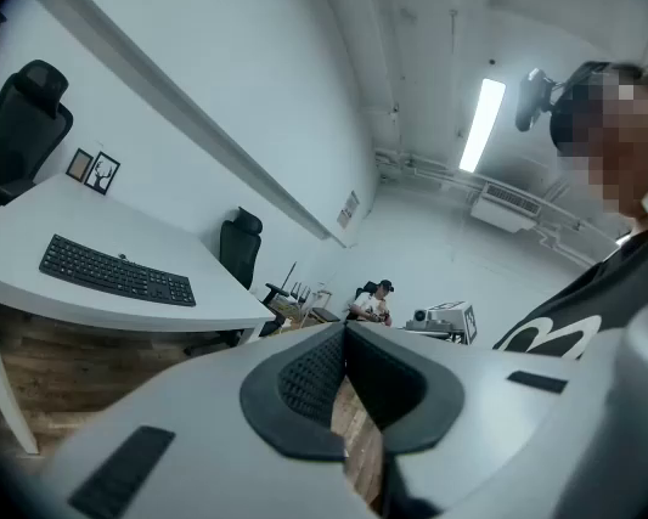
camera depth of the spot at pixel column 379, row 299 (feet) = 8
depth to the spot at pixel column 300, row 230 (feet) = 7
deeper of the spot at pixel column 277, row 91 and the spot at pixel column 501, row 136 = spot at pixel column 501, row 136
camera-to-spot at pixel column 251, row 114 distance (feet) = 3
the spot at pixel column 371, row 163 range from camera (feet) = 8
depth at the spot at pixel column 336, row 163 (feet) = 6
